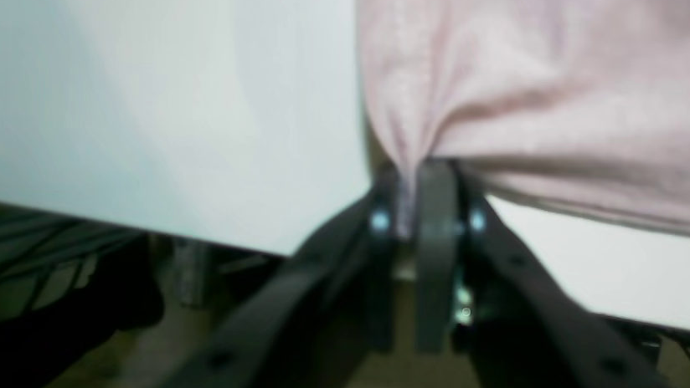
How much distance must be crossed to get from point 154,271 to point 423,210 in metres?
0.977

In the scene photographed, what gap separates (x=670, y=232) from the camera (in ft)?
0.360

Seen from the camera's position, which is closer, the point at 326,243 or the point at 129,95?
the point at 326,243

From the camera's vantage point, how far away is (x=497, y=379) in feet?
0.268

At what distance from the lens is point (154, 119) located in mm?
138

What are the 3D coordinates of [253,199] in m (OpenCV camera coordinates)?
(-0.025, 0.002, 0.133)

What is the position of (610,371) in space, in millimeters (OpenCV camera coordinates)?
(36, 24, 56)

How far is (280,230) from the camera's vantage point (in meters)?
0.132

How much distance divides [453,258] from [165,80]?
0.093 m

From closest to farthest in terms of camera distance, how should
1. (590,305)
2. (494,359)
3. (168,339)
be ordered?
(494,359), (590,305), (168,339)

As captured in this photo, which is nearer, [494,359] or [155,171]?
[494,359]

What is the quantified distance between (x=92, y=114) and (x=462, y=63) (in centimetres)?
10.5

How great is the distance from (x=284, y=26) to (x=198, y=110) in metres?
0.033

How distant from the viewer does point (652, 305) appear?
0.113m

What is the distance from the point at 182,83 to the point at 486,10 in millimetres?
83

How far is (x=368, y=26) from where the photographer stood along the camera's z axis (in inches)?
4.65

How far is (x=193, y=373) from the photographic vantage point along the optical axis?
0.206 ft

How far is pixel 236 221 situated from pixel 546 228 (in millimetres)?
87

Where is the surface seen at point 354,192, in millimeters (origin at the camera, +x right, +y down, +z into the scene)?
(3, 0, 125)

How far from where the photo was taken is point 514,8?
114 mm

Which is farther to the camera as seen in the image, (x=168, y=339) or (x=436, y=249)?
(x=168, y=339)

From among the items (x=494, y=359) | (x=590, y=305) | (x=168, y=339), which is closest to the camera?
(x=494, y=359)

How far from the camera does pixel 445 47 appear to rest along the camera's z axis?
0.385 feet
